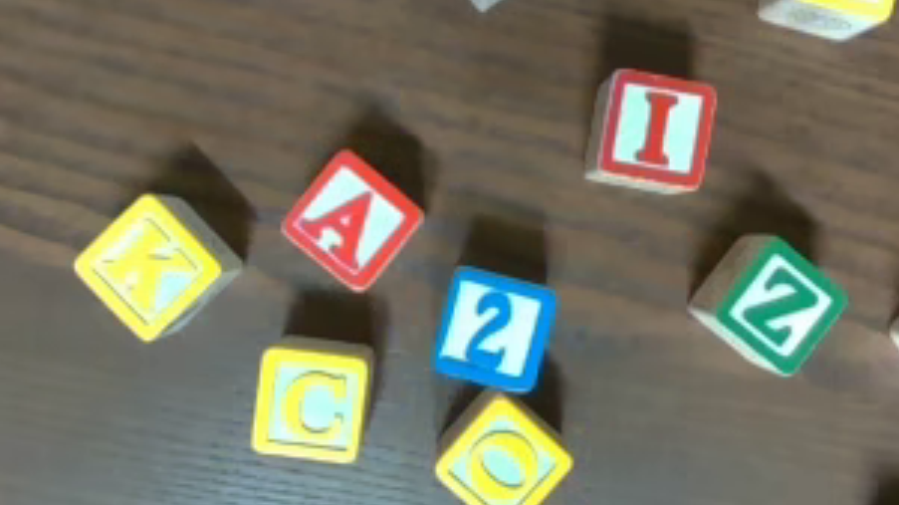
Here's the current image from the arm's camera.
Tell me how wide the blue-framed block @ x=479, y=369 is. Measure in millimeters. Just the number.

29

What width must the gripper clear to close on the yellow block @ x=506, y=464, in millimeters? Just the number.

32

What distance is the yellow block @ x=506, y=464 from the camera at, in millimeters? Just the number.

276

